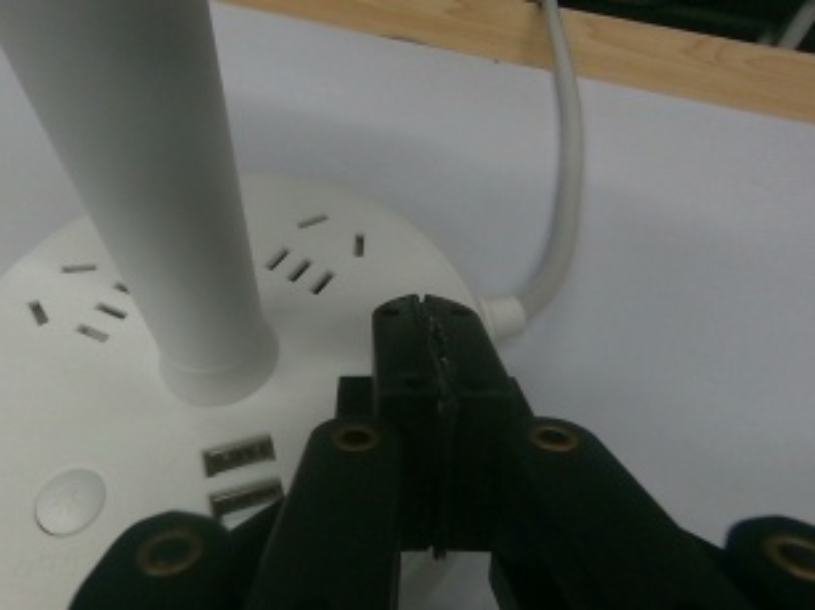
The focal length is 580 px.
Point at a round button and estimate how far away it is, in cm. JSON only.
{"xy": [73, 497], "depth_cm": 10.4}
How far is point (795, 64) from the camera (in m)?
0.29
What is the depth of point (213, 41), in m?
0.07
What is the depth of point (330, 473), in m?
0.07
